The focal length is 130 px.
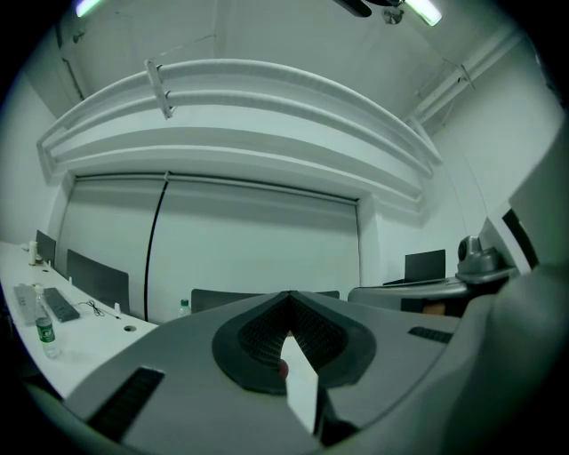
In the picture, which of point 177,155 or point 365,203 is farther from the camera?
point 365,203

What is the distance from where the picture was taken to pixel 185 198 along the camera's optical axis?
0.901m

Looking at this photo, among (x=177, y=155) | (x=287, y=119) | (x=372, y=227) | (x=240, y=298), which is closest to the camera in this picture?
(x=240, y=298)

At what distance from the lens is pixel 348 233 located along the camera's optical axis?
3.868 ft

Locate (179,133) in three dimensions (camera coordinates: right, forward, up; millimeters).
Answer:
(-819, 745, 710)

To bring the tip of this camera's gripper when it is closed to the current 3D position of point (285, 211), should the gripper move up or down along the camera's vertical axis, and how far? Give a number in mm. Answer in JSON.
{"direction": "up", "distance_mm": 175}

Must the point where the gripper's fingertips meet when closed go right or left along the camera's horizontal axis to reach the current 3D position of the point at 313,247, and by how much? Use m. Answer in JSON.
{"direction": "right", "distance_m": 0.212}

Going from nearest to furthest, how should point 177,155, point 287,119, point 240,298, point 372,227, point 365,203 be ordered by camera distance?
1. point 240,298
2. point 177,155
3. point 287,119
4. point 372,227
5. point 365,203

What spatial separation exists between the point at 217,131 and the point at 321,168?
2.770 ft

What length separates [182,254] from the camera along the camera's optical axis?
2.639 feet

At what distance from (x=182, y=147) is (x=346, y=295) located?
1780 millimetres

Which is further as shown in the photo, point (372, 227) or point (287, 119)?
point (372, 227)

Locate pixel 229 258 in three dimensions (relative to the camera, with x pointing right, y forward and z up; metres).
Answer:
(-0.392, 0.885, -0.226)

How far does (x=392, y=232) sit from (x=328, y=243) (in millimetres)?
678

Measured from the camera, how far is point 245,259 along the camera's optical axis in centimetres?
90.8

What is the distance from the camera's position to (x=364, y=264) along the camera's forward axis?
109.1cm

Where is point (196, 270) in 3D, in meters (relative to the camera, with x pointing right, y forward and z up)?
(-0.616, 0.805, -0.310)

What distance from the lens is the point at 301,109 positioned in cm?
65.2

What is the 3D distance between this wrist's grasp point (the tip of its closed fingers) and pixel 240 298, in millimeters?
615

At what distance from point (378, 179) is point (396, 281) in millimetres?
994

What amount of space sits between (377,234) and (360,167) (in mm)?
625

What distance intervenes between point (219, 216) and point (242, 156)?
0.466m

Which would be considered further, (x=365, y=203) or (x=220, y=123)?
(x=365, y=203)

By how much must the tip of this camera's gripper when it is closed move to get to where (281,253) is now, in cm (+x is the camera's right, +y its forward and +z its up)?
(-4.2, 87.1, -15.3)

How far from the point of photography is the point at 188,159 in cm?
77.9

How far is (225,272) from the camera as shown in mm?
853

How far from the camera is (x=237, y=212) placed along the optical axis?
0.978 m
